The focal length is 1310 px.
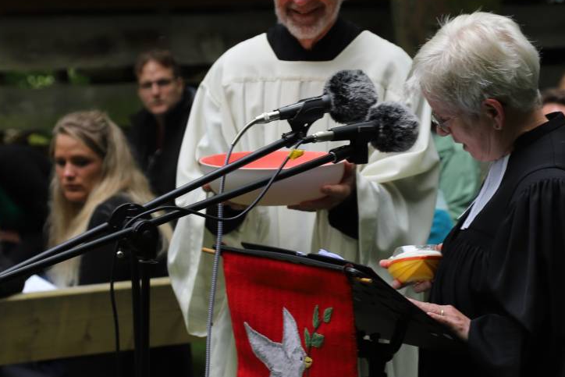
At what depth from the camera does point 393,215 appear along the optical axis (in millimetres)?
3533

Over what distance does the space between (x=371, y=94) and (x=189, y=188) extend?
18.2 inches

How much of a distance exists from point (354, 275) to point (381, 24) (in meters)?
8.23

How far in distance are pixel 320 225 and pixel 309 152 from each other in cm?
61

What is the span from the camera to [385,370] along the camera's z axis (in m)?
3.25

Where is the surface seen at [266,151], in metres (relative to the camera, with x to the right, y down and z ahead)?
(-0.03, -0.08, 2.89)

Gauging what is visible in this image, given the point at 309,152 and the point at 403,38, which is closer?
the point at 309,152

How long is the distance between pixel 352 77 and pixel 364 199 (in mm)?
598

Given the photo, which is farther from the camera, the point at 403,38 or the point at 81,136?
the point at 403,38

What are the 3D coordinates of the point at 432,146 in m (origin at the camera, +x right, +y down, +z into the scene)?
(0.42, -0.12, 3.65)

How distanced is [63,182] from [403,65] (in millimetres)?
1923

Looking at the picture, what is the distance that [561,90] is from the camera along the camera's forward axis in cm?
488

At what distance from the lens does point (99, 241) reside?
110 inches

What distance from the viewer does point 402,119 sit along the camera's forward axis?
112 inches

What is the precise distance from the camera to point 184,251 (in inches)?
144

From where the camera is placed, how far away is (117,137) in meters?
5.14

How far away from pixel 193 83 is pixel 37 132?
1.22m

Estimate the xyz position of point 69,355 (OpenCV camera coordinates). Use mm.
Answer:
(-722, 567, 4515)

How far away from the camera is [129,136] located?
699 centimetres

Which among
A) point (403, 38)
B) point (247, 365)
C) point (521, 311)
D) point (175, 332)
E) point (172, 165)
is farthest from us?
point (403, 38)

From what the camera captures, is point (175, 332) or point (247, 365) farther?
point (175, 332)

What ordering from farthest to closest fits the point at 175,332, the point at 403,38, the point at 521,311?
the point at 403,38, the point at 175,332, the point at 521,311

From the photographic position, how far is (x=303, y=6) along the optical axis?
3.57 m
